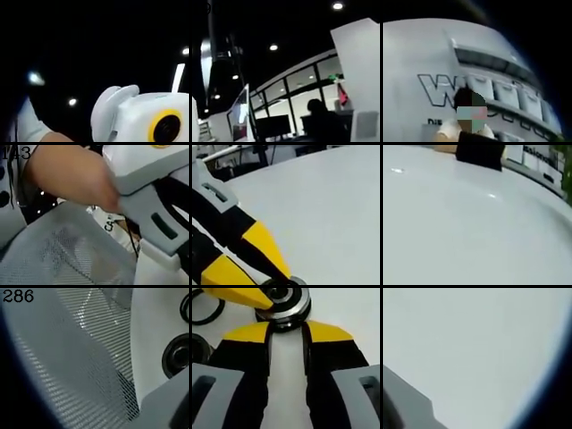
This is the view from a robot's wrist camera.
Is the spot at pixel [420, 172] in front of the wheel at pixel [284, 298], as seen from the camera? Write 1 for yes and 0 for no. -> 0
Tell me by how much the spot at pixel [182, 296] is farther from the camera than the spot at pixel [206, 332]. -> about 0.040m
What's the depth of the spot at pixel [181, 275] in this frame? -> about 0.200m
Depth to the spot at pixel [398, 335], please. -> about 0.097m
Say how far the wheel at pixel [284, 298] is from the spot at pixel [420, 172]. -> about 0.462m
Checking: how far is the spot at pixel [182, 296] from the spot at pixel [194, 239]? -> about 0.100m
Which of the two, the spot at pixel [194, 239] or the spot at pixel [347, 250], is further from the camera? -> the spot at pixel [347, 250]
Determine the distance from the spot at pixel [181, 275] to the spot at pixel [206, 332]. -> about 0.100m
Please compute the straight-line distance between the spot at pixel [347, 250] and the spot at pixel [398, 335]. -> about 0.106m
